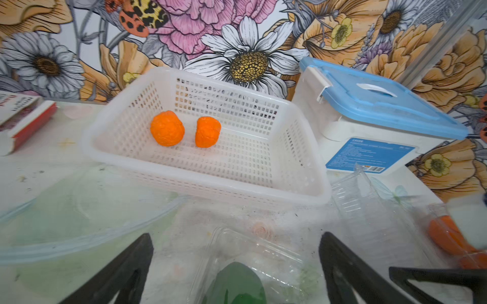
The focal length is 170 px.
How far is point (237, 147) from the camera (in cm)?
41.0
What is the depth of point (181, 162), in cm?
34.3
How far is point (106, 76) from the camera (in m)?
0.408
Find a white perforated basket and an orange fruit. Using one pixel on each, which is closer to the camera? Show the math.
White perforated basket: pixel (262, 164), depth ≈ 39.4 cm
Orange fruit: pixel (166, 126), depth ≈ 32.5 cm
Compare the depths: 32.5 < 39.4
Closer to the camera: orange fruit
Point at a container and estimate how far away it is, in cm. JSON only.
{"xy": [374, 125], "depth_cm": 32.4}
